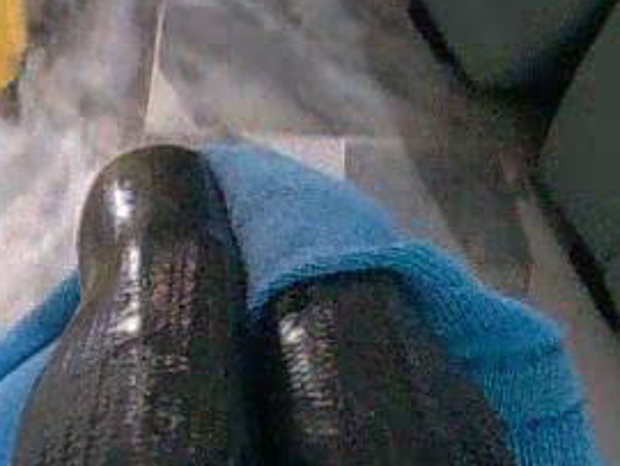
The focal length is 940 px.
From this vantage point, how far off is the spot at pixel (35, 462)? Round it. 6 centimetres
Is the spot at pixel (251, 3) farther from the camera than the spot at pixel (12, 115)? Write 1 for yes and 0 for no. 1
The spot at pixel (439, 324) and the spot at pixel (251, 3): distance? Round it. 117 centimetres
